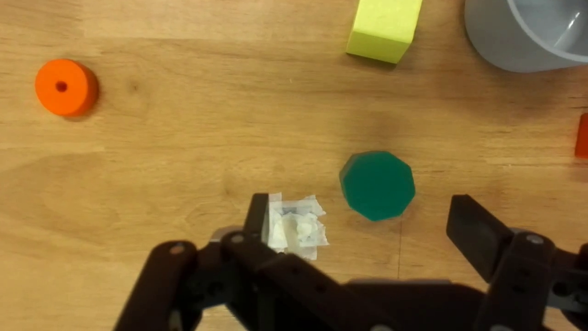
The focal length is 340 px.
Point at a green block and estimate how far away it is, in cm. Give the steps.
Pixel: (378, 186)
Edge pixels: (343, 192), (413, 177)
Apparent span = √((413 - 343)² + (192 - 177)²) = 72 px
Physical span ≈ 3.8 cm
Depth = focal length × physical span / apparent span = 340 × 3.8 / 72 = 17.9 cm
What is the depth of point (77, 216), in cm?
23.2
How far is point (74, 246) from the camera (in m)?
0.23
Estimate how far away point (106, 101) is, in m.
0.23
